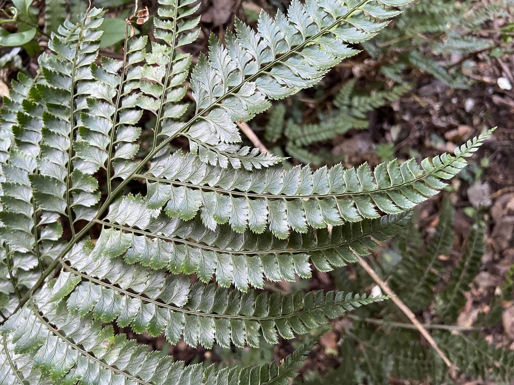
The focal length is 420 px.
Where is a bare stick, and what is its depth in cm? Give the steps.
Pixel: (405, 311)
Endpoints: (357, 255), (455, 367)
Apparent size = √((455 - 357)² + (367 - 255)²) = 149 px
Physical size ≈ 14.0 cm
Depth = focal length · physical size / apparent size = 420 · 14.0 / 149 = 39.5 cm
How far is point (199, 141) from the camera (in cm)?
24.9
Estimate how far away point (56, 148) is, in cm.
27.4
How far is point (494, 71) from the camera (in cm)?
51.9
